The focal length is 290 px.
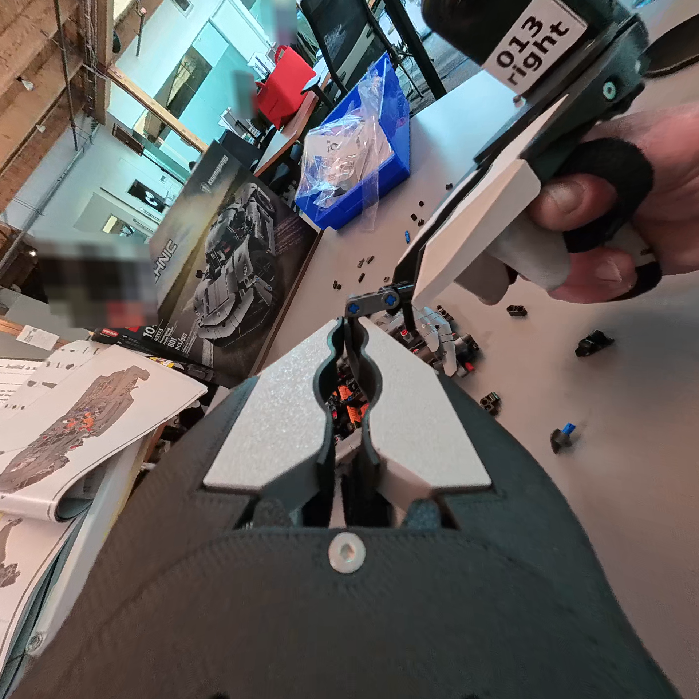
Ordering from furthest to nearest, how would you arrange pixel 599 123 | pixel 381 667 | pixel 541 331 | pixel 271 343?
pixel 271 343 → pixel 541 331 → pixel 599 123 → pixel 381 667

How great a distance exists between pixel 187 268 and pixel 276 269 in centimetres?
17.4

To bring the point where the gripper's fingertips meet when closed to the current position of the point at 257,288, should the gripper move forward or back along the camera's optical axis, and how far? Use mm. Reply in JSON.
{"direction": "forward", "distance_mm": 464}

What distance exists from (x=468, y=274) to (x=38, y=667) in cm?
18.2

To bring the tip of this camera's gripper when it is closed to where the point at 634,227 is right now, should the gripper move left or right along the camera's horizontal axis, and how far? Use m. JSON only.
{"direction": "right", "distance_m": 0.147}

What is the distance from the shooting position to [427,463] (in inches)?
2.67

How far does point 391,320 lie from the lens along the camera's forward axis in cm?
32.7

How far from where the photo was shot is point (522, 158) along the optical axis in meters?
0.109

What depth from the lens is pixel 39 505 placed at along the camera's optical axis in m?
0.292

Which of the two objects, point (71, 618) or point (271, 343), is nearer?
point (71, 618)

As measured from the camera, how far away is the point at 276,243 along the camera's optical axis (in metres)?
0.630

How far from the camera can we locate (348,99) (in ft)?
2.081

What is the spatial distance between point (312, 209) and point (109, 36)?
6.991 meters

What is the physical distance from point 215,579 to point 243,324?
601 millimetres

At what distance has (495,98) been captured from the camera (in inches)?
17.31

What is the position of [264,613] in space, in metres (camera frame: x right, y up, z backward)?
(-0.012, -0.038, -0.043)

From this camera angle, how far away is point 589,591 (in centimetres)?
4.8

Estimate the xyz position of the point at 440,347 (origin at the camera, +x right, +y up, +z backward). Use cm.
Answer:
(8.6, 0.2, -27.8)

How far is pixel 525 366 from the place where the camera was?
0.251 m

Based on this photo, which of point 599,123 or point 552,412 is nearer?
point 599,123

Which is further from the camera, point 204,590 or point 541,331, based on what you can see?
point 541,331

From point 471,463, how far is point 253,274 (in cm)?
61.2

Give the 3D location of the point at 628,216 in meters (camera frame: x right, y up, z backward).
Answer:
(0.115, 0.055, -0.121)

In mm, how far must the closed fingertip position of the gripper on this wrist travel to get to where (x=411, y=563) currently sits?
116

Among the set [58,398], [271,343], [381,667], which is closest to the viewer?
[381,667]

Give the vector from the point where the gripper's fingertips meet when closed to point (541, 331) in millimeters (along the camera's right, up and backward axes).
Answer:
(166, 0, -102)

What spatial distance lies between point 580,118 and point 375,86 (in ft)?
1.715
